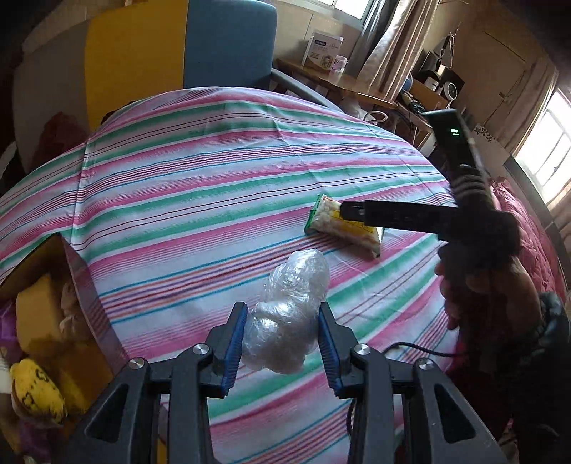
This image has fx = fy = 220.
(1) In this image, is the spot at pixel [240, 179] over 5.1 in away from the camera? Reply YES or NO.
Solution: YES
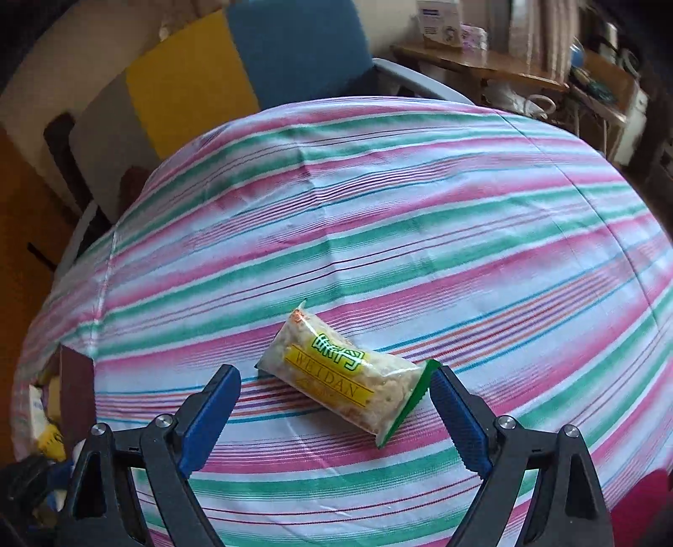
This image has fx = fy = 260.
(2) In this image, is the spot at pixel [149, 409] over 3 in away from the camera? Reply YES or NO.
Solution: YES
